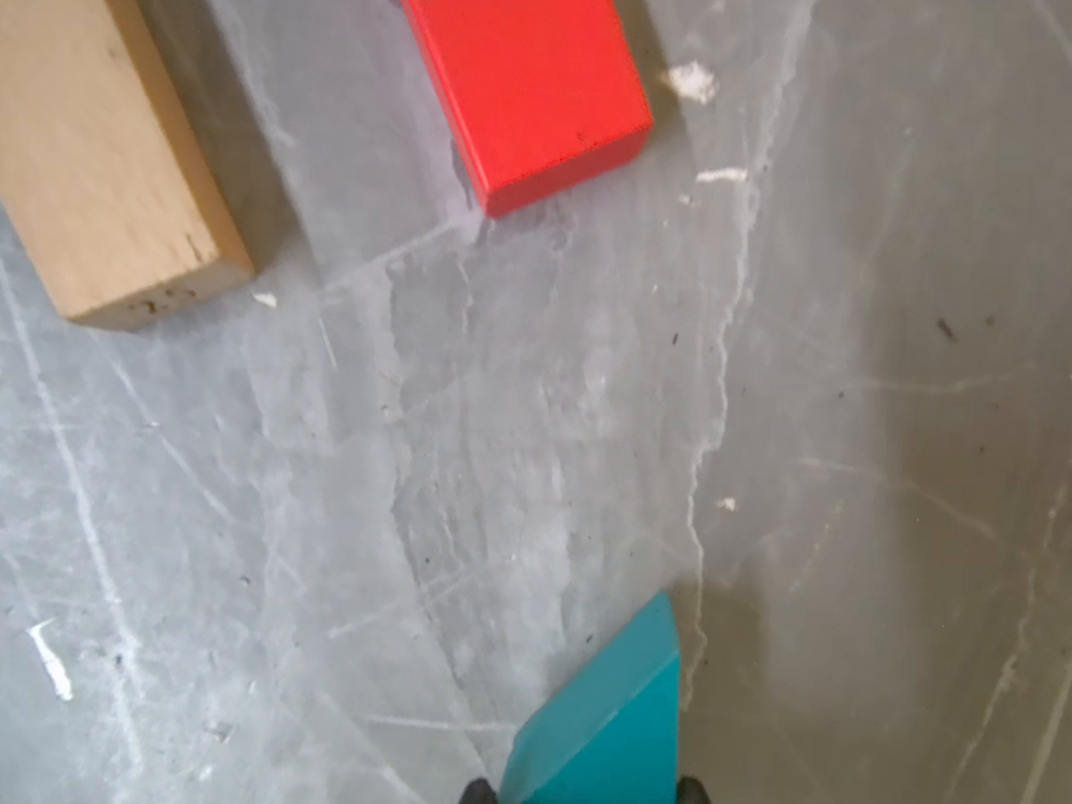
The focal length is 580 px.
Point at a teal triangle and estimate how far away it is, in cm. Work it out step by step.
Pixel: (586, 797)
Edge pixels: (500, 792), (675, 796)
Size in the image = sqrt((675 - 500)**2 + (796 - 792)**2) = 175 px
Physical size ~ 2.6 cm
Depth = focal length * physical size / size in the image = 580 * 2.6 / 175 = 8.6 cm
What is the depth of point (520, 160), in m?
0.090
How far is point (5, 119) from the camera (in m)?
0.082
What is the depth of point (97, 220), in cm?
8.5
